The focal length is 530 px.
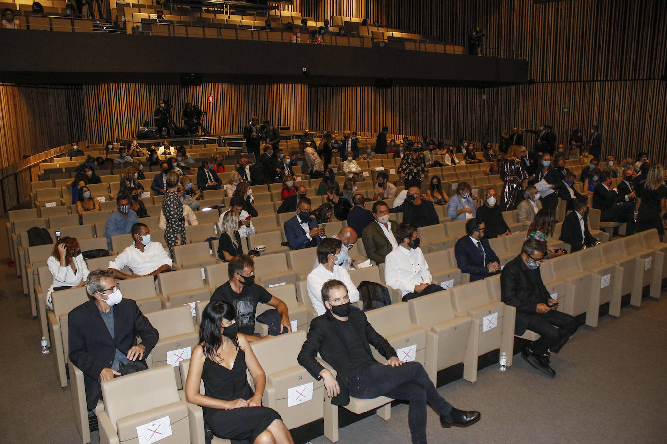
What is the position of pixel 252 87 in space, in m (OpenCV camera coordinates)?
(-3.00, -4.96, 19.62)

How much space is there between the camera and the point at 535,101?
648 inches

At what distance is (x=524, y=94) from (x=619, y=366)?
1358cm

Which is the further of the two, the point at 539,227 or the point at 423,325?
the point at 539,227

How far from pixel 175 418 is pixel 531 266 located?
3.24 metres

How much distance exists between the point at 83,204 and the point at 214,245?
9.45 ft

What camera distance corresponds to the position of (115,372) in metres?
3.48

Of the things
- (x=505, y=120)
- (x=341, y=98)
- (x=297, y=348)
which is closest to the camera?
(x=297, y=348)

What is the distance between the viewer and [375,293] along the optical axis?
15.7ft

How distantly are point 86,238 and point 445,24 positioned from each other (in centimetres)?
1580

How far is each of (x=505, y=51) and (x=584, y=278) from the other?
13.3 metres

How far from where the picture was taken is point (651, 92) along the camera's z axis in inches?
548

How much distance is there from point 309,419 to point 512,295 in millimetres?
2199

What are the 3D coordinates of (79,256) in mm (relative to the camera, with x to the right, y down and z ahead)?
(-2383, 326, 5004)

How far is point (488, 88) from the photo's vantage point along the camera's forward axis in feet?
58.0

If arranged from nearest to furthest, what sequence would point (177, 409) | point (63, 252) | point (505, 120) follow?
point (177, 409), point (63, 252), point (505, 120)

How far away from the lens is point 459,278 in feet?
19.1

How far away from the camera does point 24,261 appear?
6.20 meters

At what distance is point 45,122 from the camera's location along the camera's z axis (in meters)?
15.2

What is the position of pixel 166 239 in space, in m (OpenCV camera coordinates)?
(-2.01, 0.21, 6.41)

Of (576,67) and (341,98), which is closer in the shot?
(576,67)

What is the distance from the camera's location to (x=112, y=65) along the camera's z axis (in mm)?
11883

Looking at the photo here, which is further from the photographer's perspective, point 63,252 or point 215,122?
point 215,122
